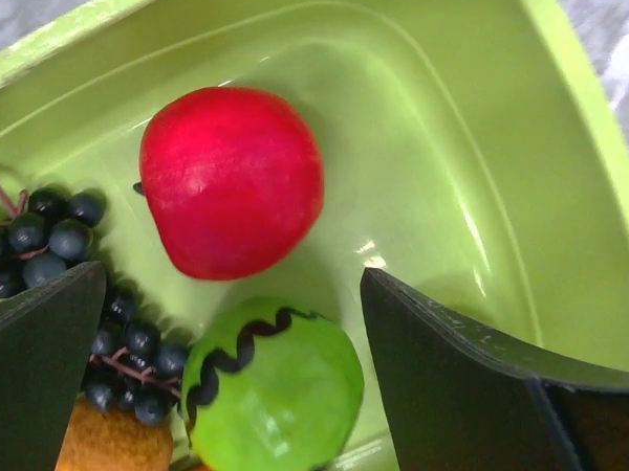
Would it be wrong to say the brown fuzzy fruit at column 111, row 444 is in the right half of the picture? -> Yes.
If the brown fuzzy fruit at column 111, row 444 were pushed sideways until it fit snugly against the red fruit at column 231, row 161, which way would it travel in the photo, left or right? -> Right.
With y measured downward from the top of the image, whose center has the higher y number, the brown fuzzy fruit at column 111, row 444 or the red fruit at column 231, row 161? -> The brown fuzzy fruit.
